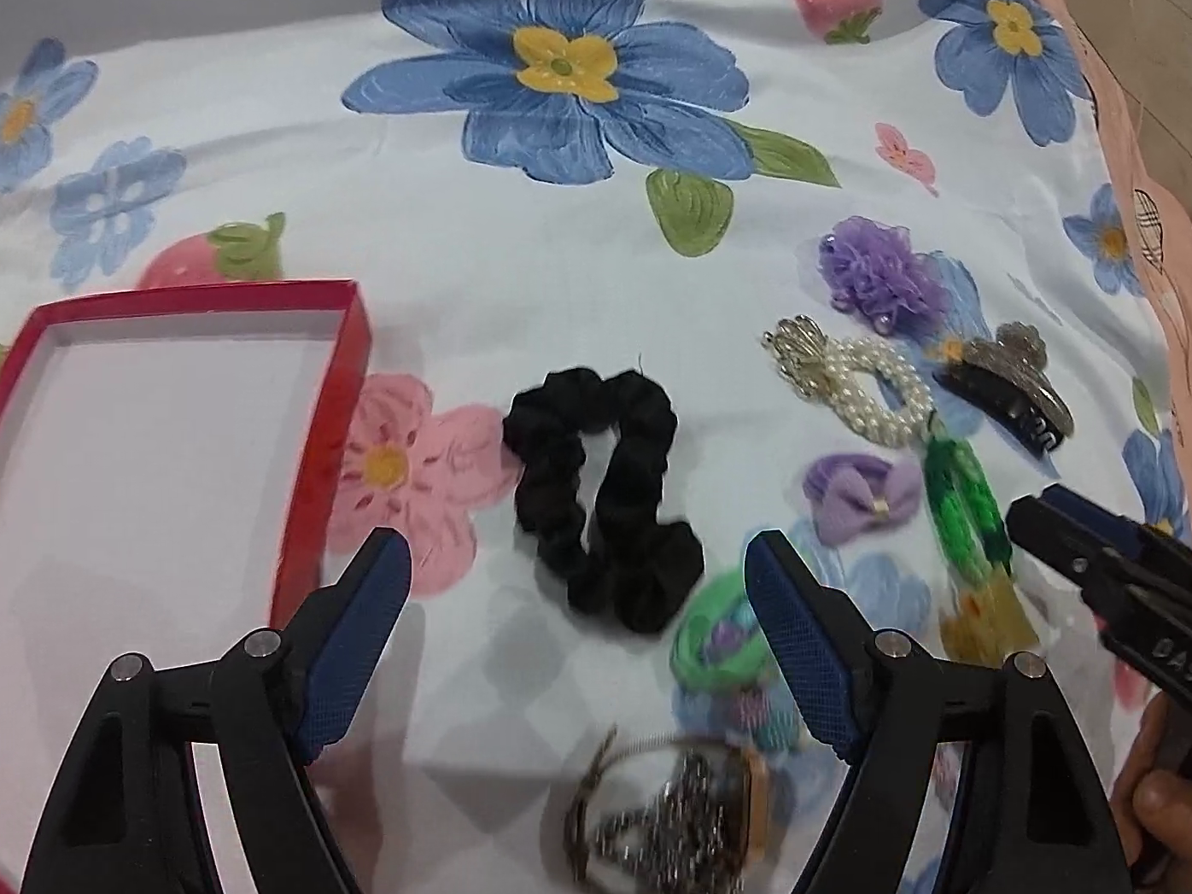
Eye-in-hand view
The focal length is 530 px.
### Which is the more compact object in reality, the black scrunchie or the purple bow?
purple bow

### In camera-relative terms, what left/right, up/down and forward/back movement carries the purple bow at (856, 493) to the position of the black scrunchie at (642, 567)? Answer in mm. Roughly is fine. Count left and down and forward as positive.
82, 14, -24

